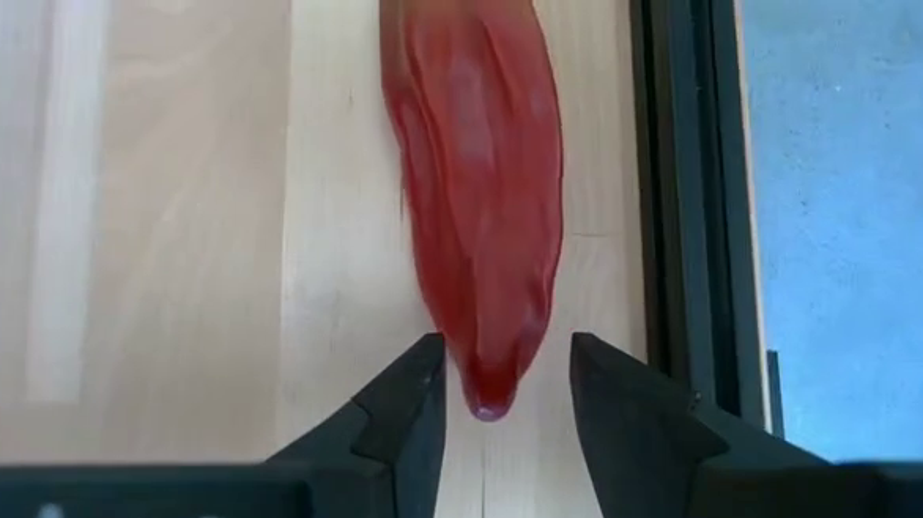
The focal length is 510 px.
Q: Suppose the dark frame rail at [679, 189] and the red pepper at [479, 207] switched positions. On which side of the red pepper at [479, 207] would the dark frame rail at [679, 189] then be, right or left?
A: left
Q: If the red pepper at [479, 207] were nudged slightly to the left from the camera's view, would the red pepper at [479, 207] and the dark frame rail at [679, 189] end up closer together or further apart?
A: further apart
